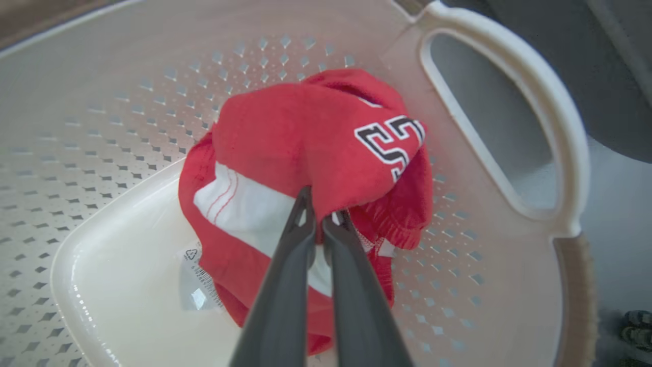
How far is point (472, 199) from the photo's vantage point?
126 millimetres

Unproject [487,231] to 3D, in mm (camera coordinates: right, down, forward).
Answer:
(81, 28, 124)

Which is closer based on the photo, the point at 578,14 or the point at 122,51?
the point at 122,51

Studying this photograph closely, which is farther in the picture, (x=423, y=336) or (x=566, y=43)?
(x=566, y=43)

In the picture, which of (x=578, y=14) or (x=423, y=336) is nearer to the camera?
(x=423, y=336)

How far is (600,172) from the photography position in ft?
1.024

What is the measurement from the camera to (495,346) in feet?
0.374

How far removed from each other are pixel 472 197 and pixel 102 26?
177mm

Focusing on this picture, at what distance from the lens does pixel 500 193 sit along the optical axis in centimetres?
11.2

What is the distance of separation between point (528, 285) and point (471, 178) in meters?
0.054

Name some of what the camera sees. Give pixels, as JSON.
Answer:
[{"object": "red clothing", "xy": [305, 138]}]

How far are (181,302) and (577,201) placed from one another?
0.834 ft

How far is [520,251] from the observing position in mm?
112

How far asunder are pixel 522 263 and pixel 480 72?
268mm

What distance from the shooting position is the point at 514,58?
8.2cm

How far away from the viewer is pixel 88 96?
11.0 cm

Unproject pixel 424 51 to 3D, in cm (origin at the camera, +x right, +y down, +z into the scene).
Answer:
(4.3, -5.4, 10.7)

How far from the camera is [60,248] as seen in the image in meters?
0.176
